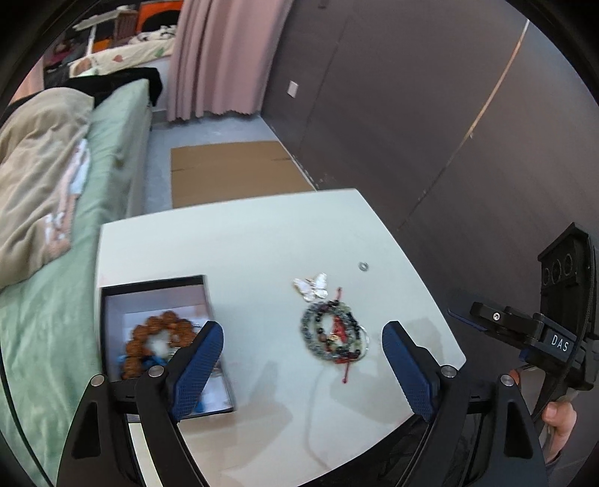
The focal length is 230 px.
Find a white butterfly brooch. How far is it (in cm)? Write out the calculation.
Location: (310, 288)
Edges: (298, 291), (326, 285)
Size in pixels = sqrt((326 - 298)**2 + (291 - 285)**2) = 29 px
Actual size ~ 3.6 cm
Distance from the camera = focal length * actual size / size in pixels = 230 * 3.6 / 29 = 28.6 cm
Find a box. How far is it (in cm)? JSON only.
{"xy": [127, 305], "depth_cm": 17.5}
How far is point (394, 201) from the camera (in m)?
0.74
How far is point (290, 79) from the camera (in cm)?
108.1
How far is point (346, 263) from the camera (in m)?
0.32
